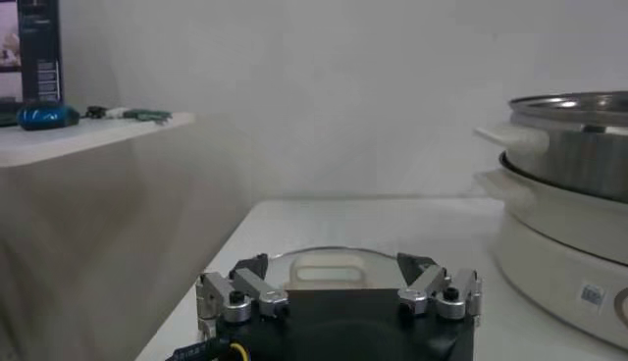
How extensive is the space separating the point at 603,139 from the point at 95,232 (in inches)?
39.05

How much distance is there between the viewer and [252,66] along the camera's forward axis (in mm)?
657

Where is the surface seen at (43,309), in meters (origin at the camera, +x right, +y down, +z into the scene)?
(-0.786, 0.361, 0.917)

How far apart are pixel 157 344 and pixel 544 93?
0.749m

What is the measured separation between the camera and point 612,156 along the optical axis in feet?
0.855

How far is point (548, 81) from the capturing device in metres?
0.607

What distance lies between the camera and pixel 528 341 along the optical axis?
313 mm

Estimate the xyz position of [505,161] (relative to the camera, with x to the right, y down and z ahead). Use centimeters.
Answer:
(22.8, -2.7, 38.6)

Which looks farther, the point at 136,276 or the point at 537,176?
the point at 136,276

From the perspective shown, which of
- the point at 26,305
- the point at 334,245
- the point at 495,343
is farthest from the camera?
the point at 26,305

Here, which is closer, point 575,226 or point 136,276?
point 575,226

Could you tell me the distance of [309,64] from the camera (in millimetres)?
645

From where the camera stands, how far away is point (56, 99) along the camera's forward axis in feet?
1.935

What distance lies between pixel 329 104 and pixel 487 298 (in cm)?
45.0

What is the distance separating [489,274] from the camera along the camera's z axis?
0.423 metres

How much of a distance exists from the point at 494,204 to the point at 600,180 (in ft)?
1.275

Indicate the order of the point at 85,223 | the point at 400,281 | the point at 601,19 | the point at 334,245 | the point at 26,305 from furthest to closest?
the point at 26,305
the point at 85,223
the point at 601,19
the point at 334,245
the point at 400,281

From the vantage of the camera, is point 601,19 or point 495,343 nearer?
point 495,343

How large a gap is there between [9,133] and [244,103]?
1.246 ft

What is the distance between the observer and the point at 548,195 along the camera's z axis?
313 millimetres

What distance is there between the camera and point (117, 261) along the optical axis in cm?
83.9

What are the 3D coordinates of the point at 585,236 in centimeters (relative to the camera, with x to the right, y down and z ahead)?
(24.5, 4.9, 29.1)

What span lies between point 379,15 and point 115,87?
580 millimetres
